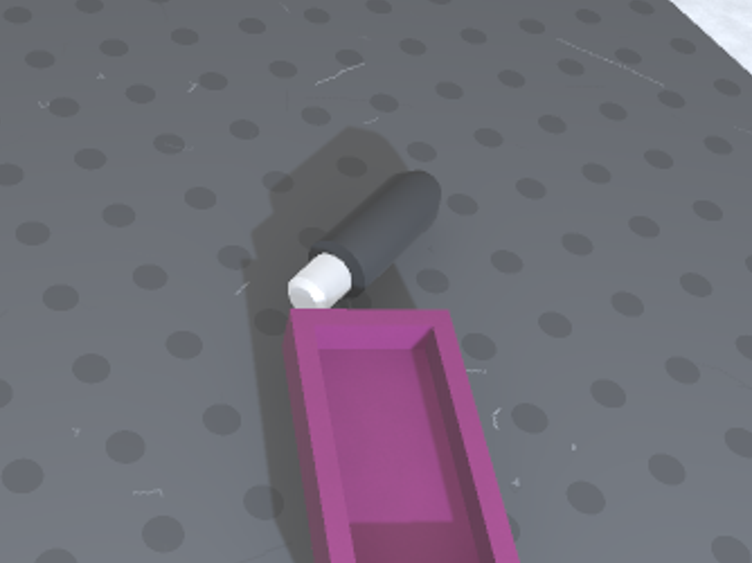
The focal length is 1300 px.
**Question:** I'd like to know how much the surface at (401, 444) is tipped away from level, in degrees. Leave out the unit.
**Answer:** 0

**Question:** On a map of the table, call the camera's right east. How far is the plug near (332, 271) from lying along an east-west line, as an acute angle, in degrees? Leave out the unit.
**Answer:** 57

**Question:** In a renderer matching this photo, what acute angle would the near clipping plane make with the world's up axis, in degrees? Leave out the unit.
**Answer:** 45

